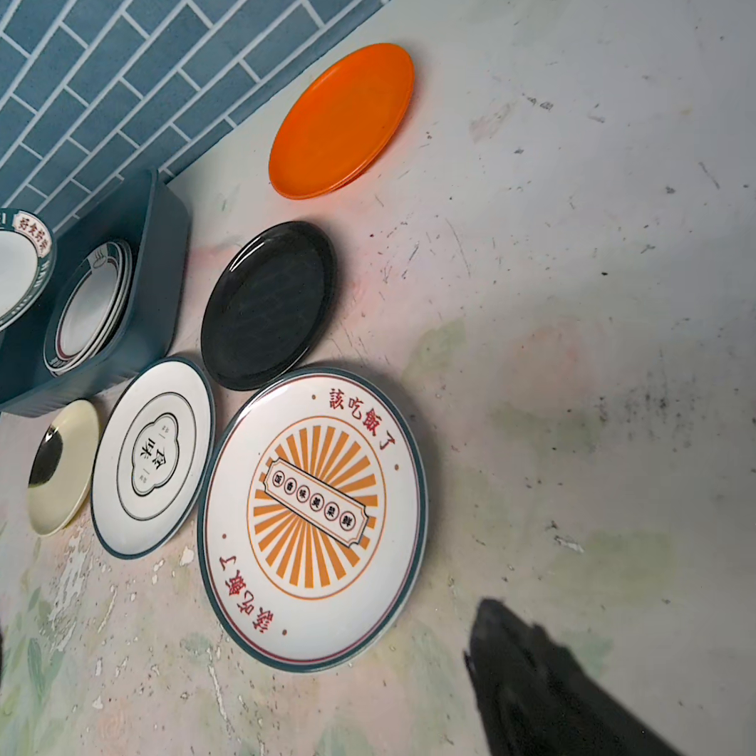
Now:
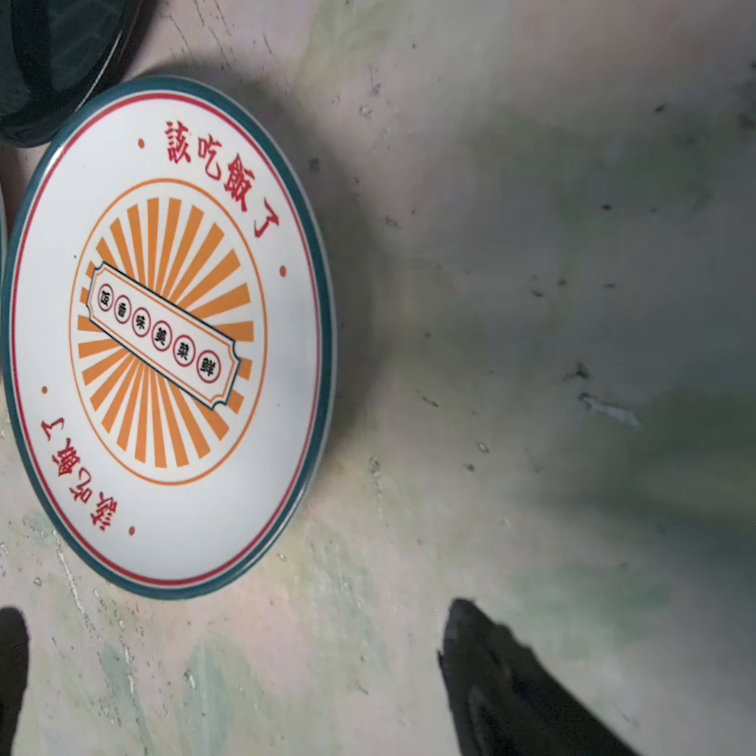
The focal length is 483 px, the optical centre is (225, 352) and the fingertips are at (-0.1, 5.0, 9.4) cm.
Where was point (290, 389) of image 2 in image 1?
[400, 533]
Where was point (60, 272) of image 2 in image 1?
[247, 462]
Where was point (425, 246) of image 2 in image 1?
[472, 461]
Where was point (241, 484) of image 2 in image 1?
[366, 594]
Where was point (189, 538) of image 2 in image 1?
[327, 633]
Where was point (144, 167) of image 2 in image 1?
[313, 409]
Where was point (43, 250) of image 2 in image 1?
[238, 448]
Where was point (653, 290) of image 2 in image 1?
[579, 486]
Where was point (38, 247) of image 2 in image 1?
[235, 446]
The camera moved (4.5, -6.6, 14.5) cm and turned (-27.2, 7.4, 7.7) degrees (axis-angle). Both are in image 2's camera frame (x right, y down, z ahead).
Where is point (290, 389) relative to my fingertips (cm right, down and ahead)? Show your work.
In image 1: (400, 533)
Lens distortion: small, but non-square pixels can throw off triangulation
Depth ~ 15.2 cm
Right of the camera = (x - centre x) * depth / focal length = (290 - 225) * 15.2 / 483 = 2.0 cm
Down from the camera = (y - centre y) * depth / focal length = (389 - 352) * 15.2 / 483 = 1.2 cm
From the fingertips = (right, down, depth) - fingertips = (2.0, 1.2, 15.2) - (-0.1, 5.0, 9.4) = (2.1, -3.8, 5.8) cm
If I closed now, would that point be between the fingertips? no
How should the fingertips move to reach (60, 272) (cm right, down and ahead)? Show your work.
In image 1: (247, 462)
Lens distortion: small
With the camera's turn undone = (247, 462) rotated by (27.2, -7.4, -7.7) degrees = (182, 229)
Parallax in x = 182 - 60 = 122 px
Pixels from centre = 182 - 225 = -43 px
Depth = (focal length * move right - pixels from centre * move ahead) / parallax = (483 * 4.5 - (-43) * 14.5) / 122 = (2173.5 - (-623.5)) / 122 = 2797 / 122 = 22.9 cm
Right of the camera ~ -7.8 cm
Down from the camera ~ -3.6 cm
From the fingertips = (right, down, depth) - fingertips = (-7.8, -3.6, 22.9) - (-0.1, 5.0, 9.4) = (-7.7, -8.6, 13.5) cm
If I closed now, would that point be between the fingertips? no
